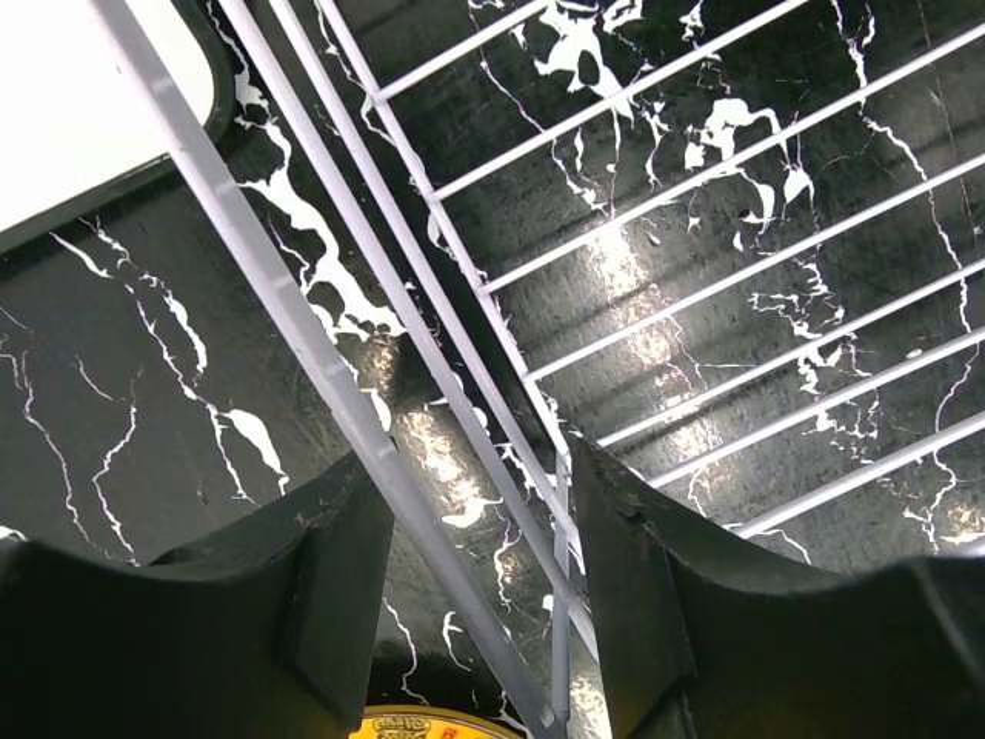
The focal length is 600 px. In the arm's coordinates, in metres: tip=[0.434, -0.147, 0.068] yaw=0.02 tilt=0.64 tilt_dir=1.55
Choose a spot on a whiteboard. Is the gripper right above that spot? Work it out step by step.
Whiteboard: pixel (77, 131)
Where the gripper would land: (484, 395)
Offset right in the image: about -0.110 m
Offset up in the image: about 0.079 m
Image right, in the arm's axes = (cos(yaw), sin(yaw)) = (cos(0.02), sin(0.02)) = (1.000, 0.020)
Image up, in the arm's axes = (-sin(yaw), cos(yaw)) = (-0.020, 1.000)
Move = offset right * image right + offset up * image up = -0.110 * (1.000, 0.020) + 0.079 * (-0.020, 1.000) = (-0.112, 0.077) m
New position = tip + move = (0.434, -0.147) + (-0.112, 0.077) = (0.322, -0.070) m
Length of the move = sqrt((-0.112)^2 + 0.077^2) = 0.136 m
Lined up (within 0.02 m)? 0.136 >= 0.02, so no
